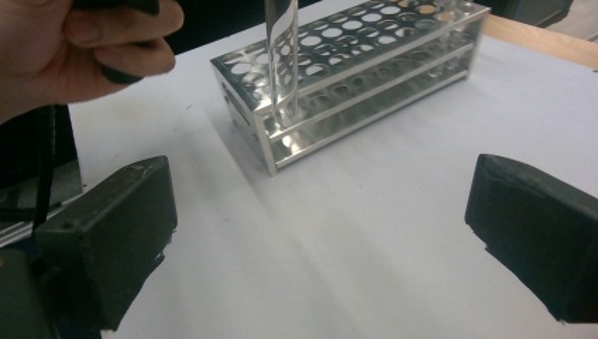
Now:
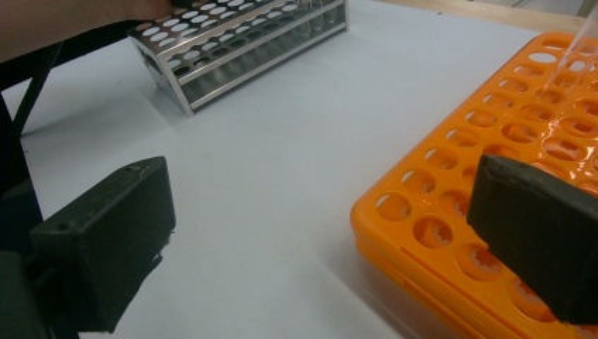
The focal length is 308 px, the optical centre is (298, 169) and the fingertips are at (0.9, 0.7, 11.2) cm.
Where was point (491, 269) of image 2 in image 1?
out of view
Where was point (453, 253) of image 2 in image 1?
out of view
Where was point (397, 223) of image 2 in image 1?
out of view
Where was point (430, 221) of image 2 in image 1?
out of view
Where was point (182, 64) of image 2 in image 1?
[275, 114]
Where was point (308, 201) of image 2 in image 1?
out of view
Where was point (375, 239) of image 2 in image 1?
out of view
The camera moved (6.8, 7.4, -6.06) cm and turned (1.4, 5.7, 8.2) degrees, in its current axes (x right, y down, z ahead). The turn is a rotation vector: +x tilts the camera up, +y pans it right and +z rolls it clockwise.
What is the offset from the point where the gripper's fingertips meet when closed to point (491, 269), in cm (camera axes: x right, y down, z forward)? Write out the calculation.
Same point in image 1: out of view, so can't triangulate
Depth: about 13.1 cm
Right of the camera = (x - centre x) * depth / focal length = (491 - 298) * 13.1 / 308 = 8.2 cm
Down from the camera = (y - centre y) * depth / focal length = (269 - 169) * 13.1 / 308 = 4.3 cm
From the fingertips = (right, down, depth) - fingertips = (8.2, 4.3, 13.1) - (0.9, 0.7, 11.2) = (7.3, 3.6, 1.9) cm
Between the fingers? no
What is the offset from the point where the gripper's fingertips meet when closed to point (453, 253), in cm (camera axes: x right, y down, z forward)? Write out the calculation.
Same point in image 1: out of view, so can't triangulate
Depth: about 13.7 cm
Right of the camera = (x - centre x) * depth / focal length = (453 - 298) * 13.7 / 308 = 6.9 cm
Down from the camera = (y - centre y) * depth / focal length = (253 - 169) * 13.7 / 308 = 3.7 cm
From the fingertips = (right, down, depth) - fingertips = (6.9, 3.7, 13.7) - (0.9, 0.7, 11.2) = (6.0, 3.0, 2.5) cm
Between the fingers? no
